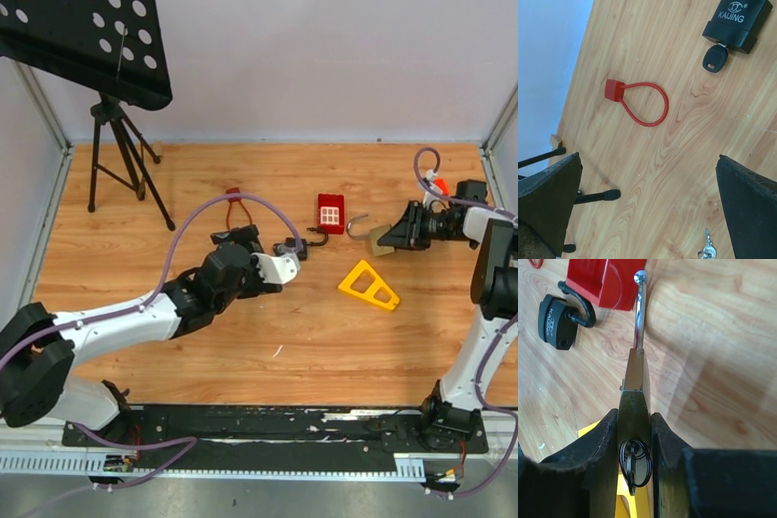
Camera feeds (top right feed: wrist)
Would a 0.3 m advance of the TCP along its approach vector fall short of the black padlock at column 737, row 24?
Nope

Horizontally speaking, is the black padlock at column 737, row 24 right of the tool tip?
Yep

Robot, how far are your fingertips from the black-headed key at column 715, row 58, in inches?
Approx. 6.1 in

